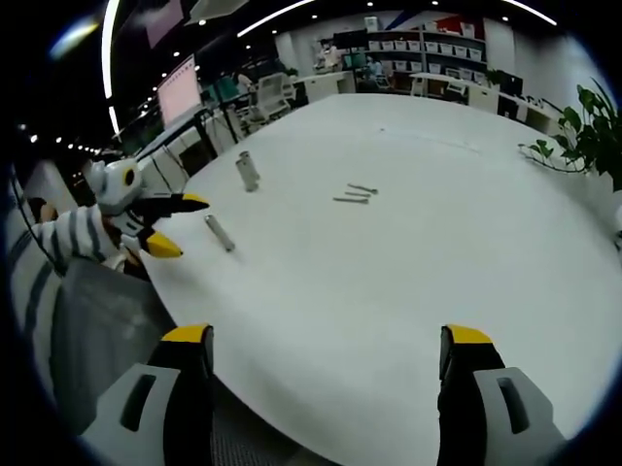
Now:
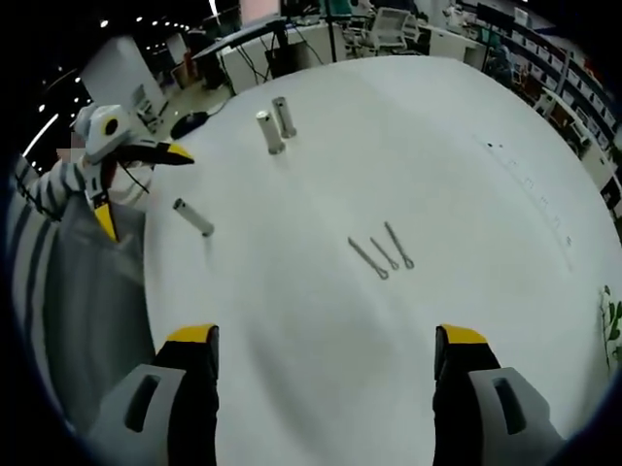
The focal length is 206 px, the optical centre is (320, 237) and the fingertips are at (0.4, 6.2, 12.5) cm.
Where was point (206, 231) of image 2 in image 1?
[229, 247]
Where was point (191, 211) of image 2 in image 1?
[220, 225]
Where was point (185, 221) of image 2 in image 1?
[209, 243]
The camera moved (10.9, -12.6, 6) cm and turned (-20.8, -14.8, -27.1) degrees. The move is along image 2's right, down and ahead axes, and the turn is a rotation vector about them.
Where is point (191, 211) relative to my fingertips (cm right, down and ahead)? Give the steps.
Same point in image 1: (220, 225)
Lens distortion: too large to triangulate
Depth ≈ 18.9 cm
Right of the camera ≈ -13.8 cm
Down from the camera ≈ -2.8 cm
From the fingertips = (right, down, depth) - fingertips = (-13.8, -2.8, 18.9) - (0.4, 6.2, 12.5) = (-14.2, -9.0, 6.4) cm
Between the fingers? no
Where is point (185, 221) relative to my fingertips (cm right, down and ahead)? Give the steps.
Same point in image 1: (209, 243)
Lens distortion: too large to triangulate
Depth ≈ 24.2 cm
Right of the camera ≈ -18.9 cm
Down from the camera ≈ -2.2 cm
From the fingertips = (right, down, depth) - fingertips = (-18.9, -2.2, 24.2) - (0.4, 6.2, 12.5) = (-19.3, -8.4, 11.7) cm
Between the fingers? no
